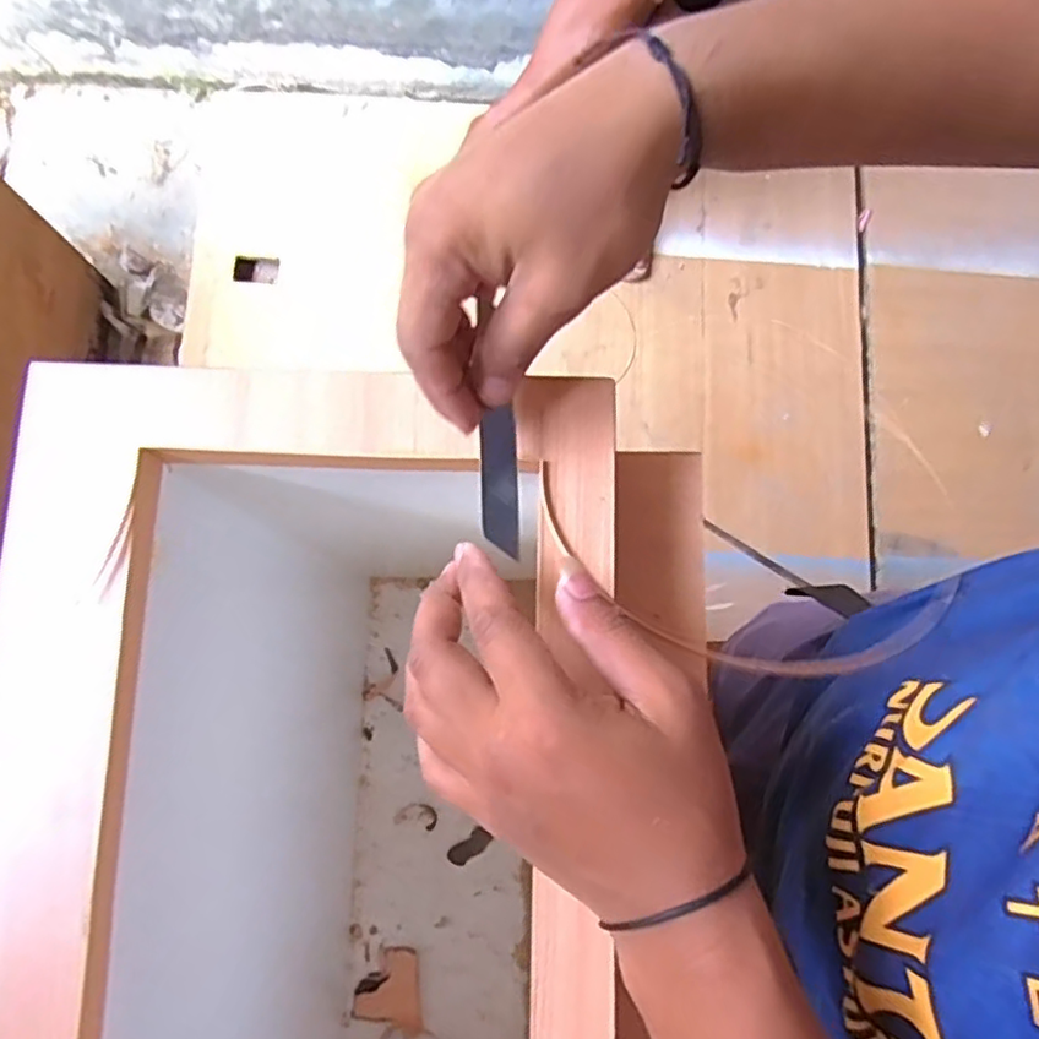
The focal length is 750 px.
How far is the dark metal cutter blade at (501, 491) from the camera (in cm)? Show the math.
Edge pixels: (499, 406), (502, 552)
Real size ≈ 5.7 cm
Size in the image = √((502 − 499)² + (552 − 406)²) = 146 px
Depth = focal length × real size ÷ size in the image = 750 × 5.7 ÷ 146 = 29.3 cm
